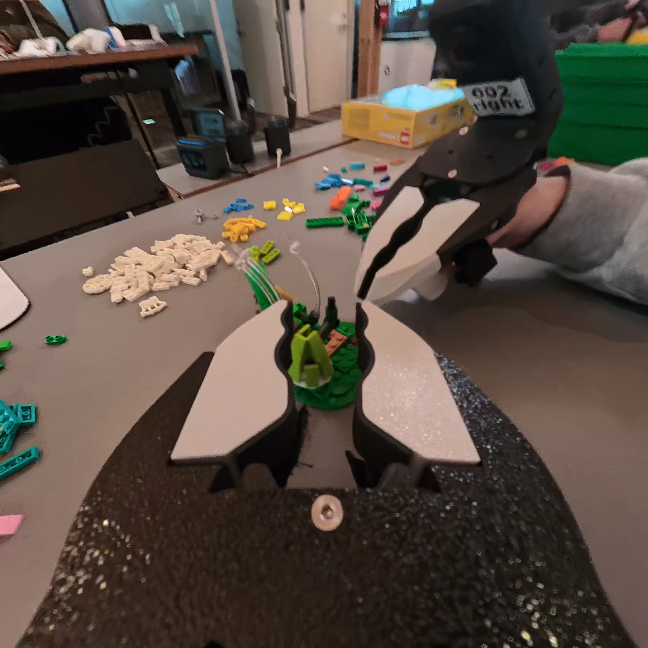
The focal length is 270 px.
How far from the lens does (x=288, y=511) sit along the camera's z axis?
49mm

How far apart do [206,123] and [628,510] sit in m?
0.664

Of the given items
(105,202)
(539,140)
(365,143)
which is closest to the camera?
(539,140)

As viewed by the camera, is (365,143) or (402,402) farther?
(365,143)

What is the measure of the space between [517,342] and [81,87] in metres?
1.734

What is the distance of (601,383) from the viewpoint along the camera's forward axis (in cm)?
18.3

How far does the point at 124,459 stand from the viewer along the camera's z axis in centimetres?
6.1

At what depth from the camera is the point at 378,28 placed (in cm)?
277.7

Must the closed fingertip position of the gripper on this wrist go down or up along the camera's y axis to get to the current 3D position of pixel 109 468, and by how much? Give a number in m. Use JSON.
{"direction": "down", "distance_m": 0.041}

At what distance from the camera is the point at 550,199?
0.666ft

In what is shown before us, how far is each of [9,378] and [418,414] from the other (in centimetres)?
29.9

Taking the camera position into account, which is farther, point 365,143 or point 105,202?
point 365,143

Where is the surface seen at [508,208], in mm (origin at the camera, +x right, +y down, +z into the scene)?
(109, -68, 161)

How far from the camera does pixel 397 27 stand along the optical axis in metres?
4.039

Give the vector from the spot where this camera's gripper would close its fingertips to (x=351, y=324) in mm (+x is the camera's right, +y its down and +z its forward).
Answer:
(22, 10, 82)

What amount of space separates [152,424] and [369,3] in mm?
4098

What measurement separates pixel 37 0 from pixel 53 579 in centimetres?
214.5

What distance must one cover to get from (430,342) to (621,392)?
0.120m

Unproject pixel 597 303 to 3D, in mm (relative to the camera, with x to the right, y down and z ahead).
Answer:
(234, -18, 233)

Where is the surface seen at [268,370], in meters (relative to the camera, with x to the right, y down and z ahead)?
(-0.017, 0.015, 0.086)

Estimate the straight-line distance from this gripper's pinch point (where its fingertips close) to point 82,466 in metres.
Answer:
0.174

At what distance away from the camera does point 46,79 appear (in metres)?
1.089

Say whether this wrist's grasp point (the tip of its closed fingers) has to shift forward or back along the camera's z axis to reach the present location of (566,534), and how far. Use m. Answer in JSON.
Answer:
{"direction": "back", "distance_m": 0.093}

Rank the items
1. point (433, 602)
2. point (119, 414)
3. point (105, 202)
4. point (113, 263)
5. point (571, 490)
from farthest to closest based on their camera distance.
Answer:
point (105, 202) > point (113, 263) > point (119, 414) > point (571, 490) > point (433, 602)

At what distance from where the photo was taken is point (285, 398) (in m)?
0.076

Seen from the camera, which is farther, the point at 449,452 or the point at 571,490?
the point at 571,490

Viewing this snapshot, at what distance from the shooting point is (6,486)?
0.156m
